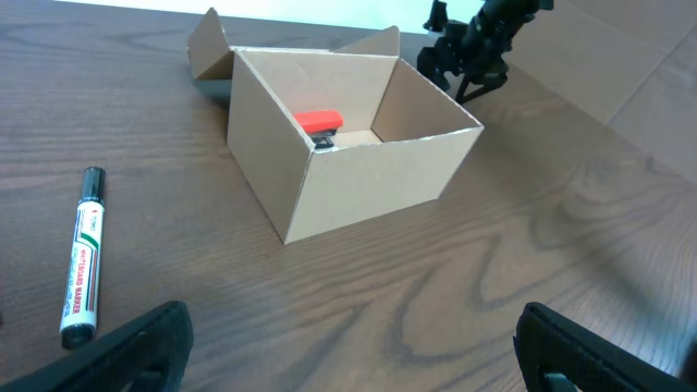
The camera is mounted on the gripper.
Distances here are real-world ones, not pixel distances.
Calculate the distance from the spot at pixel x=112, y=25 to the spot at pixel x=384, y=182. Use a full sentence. As the crow flies, the spot at pixel x=112, y=25 to the spot at pixel x=384, y=182 is 42.6 cm.
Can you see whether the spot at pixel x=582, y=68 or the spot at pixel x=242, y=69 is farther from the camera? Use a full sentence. From the camera's viewpoint, the farther of the spot at pixel x=582, y=68 and the spot at pixel x=242, y=69 is the spot at pixel x=582, y=68.
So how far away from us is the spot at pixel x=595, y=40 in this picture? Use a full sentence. By my estimate, the spot at pixel x=595, y=40 is 78.2 cm from the camera.
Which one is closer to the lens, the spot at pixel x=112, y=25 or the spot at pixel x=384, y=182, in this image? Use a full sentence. In the comparison between the spot at pixel x=112, y=25 and the spot at pixel x=384, y=182, the closer to the camera is the spot at pixel x=384, y=182.
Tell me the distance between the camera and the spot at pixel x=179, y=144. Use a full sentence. The spot at pixel x=179, y=144 is at a depth of 33.4 cm.
